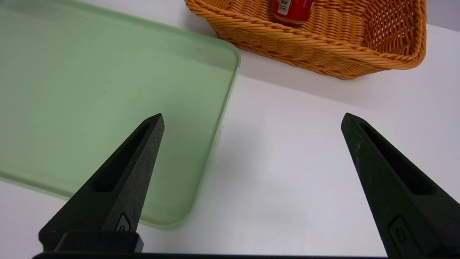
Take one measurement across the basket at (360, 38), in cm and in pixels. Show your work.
Real span ≈ 25.5 cm
Edge pixels: (224, 39), (426, 39)
Apparent span = 426 - 224 = 202 px
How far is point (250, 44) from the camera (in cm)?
34.2
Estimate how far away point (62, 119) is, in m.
0.301
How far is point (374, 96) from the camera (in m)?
0.349
